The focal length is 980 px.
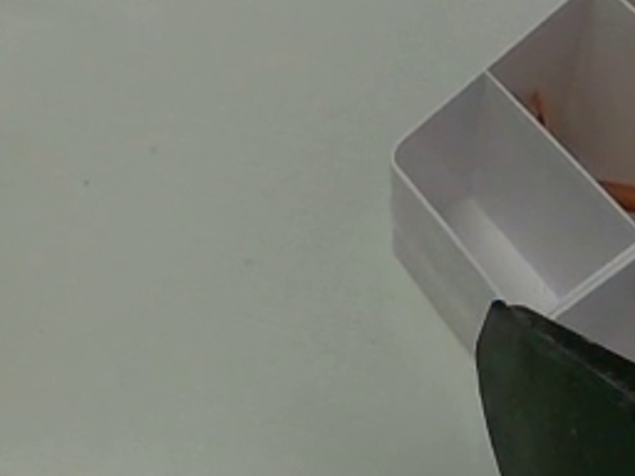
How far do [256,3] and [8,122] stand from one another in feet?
0.504

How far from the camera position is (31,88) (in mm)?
523

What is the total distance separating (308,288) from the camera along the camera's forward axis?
17.86 inches

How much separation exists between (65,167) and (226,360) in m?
0.139

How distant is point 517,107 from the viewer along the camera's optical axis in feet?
1.273

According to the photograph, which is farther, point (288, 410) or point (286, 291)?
point (286, 291)

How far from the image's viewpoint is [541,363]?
0.127 meters

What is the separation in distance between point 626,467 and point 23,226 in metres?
0.414

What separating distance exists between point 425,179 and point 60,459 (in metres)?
0.199

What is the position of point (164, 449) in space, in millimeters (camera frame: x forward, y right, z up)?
(418, -66, -90)

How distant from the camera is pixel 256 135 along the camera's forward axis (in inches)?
19.63

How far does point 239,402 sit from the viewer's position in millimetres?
427

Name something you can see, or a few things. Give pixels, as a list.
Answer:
- white tray (450, 204)

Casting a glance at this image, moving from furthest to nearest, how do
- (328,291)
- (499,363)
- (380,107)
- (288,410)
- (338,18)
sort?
(338,18) > (380,107) > (328,291) > (288,410) > (499,363)

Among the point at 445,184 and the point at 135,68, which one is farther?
the point at 135,68

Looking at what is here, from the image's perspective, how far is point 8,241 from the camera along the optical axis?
473 mm

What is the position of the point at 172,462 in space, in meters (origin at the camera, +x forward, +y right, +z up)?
(0.414, -0.062, -0.095)

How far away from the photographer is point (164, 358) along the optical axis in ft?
1.441
